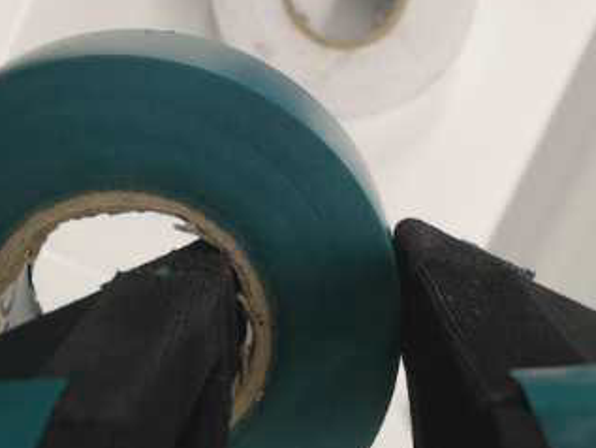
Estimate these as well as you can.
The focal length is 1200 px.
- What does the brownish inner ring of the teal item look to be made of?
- Cardboard
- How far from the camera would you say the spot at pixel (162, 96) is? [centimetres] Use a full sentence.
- In this image, the depth of the spot at pixel (162, 96) is roughly 14.0 centimeters.
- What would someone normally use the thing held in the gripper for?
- It's normally used for sticking, sealing or wrapping things.
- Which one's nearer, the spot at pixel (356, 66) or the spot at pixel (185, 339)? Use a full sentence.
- Of the spot at pixel (356, 66) and the spot at pixel (185, 339), the camera is closer to the spot at pixel (185, 339).
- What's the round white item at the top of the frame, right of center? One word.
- Tape
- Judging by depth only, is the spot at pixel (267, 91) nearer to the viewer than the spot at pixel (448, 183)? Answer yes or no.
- yes
